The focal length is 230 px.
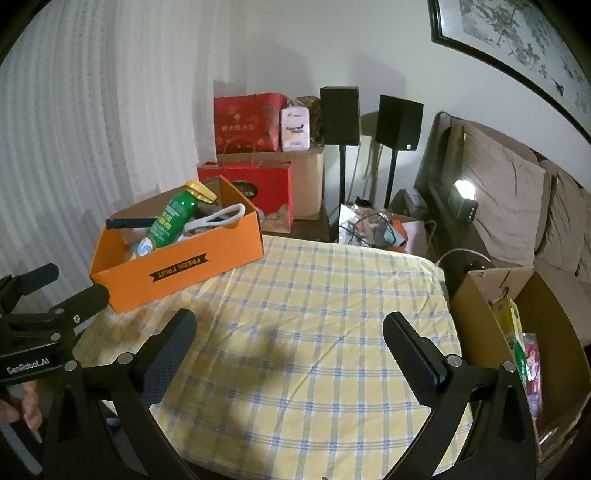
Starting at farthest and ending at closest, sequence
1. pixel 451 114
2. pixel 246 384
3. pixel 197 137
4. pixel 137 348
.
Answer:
pixel 451 114
pixel 197 137
pixel 137 348
pixel 246 384

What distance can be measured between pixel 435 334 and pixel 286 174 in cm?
58.8

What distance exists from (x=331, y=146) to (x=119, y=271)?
101.6 centimetres

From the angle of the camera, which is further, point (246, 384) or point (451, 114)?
point (451, 114)

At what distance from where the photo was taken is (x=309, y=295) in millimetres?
347

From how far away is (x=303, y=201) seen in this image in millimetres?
835

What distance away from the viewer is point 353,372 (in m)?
0.240

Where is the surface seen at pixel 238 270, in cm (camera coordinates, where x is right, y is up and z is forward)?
(-9.1, -4.5, 39.6)

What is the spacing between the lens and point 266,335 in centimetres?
29.0

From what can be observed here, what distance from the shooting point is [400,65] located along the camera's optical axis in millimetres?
729

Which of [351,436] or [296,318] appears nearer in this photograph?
[351,436]

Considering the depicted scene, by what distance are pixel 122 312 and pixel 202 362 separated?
0.190 metres

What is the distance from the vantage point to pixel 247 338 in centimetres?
28.4

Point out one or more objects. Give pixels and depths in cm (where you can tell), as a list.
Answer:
- open cardboard box (517, 332)
- sofa (517, 207)
- yellow cap (199, 191): 37.4 cm
- yellow checked tablecloth (314, 314): 31.7 cm

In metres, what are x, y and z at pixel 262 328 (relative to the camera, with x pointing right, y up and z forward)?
(-0.038, -0.115, 0.298)

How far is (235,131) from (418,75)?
2.969ft

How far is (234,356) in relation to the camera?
26.0 centimetres

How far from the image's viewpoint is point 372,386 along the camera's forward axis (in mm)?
222
